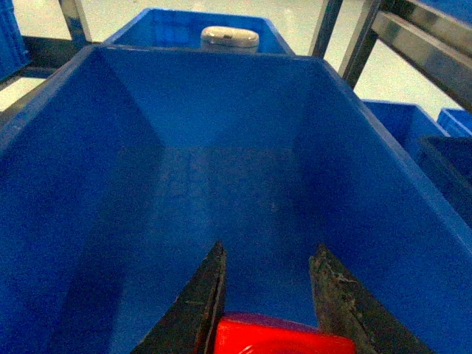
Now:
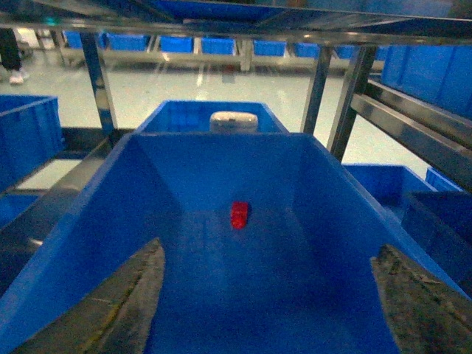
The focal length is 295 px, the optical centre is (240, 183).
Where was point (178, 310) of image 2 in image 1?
[152, 265]
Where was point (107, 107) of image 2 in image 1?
[76, 14]
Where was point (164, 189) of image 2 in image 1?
[141, 118]
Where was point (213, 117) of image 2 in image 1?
[205, 32]
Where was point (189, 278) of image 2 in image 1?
[168, 227]
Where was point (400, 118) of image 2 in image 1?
[435, 43]
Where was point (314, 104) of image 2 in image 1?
[328, 22]
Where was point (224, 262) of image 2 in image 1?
[209, 209]
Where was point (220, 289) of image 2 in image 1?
[202, 241]
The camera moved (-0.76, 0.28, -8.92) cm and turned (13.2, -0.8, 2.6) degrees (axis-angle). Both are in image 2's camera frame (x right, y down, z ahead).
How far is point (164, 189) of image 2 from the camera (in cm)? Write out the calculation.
Match in image 1: (141, 118)
Lens distortion: small
With the camera's turn undone = (141, 118) rotated by (-13.2, 0.8, -2.6) degrees = (146, 191)
Shift in x = 146 − 164 = -18 px
Pixels from centre = 146 − 240 = -94 px
Depth = (focal length × move right − pixels from centre × move ahead) / shift = (295 × (-0.76) − (-94) × (-8.92)) / (-18) = (-224.2 − 838.48) / (-18) = -1062.68 / (-18) = 59.0 cm
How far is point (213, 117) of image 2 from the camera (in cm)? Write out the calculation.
Match in image 1: (205, 32)
Lens distortion: small
With the camera's turn undone = (205, 32) rotated by (-13.2, 0.8, -2.6) degrees = (207, 112)
Shift in x = 207 − 213 = -6 px, too small to triangulate
Depth ≈ 83.0 cm
